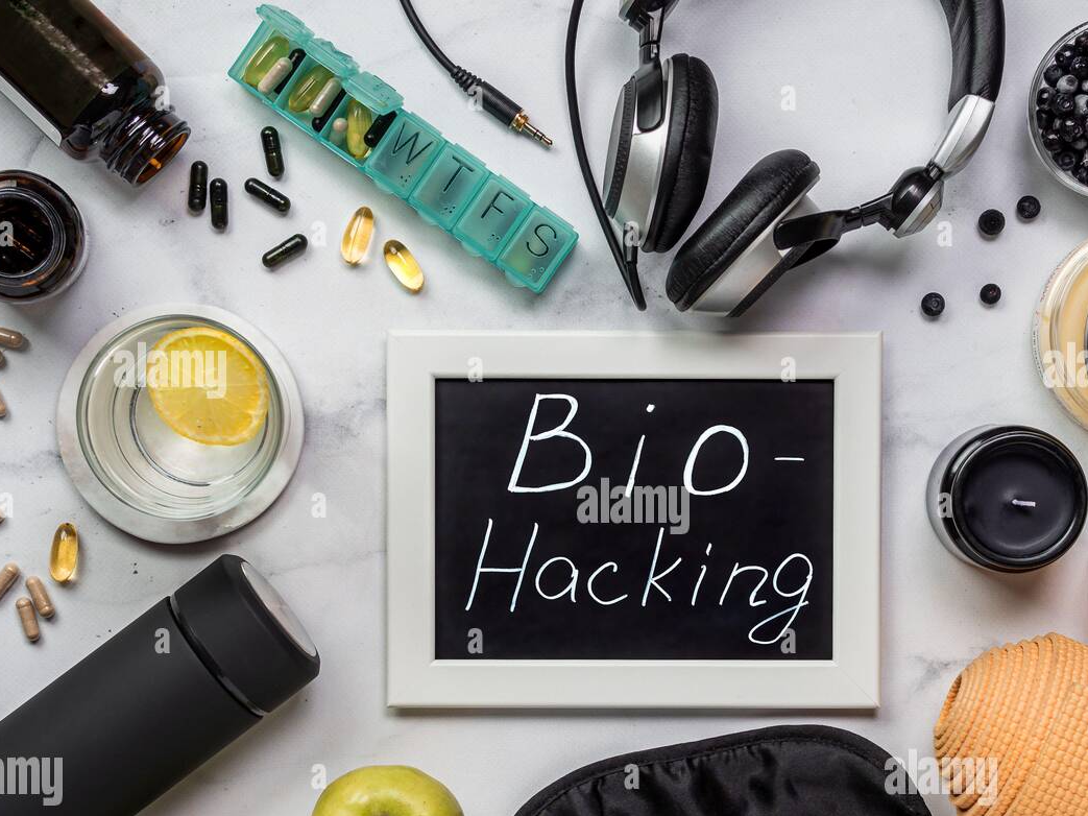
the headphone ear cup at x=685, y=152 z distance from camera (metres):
0.55
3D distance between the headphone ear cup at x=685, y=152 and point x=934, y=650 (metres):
0.25
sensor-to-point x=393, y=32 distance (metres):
0.60
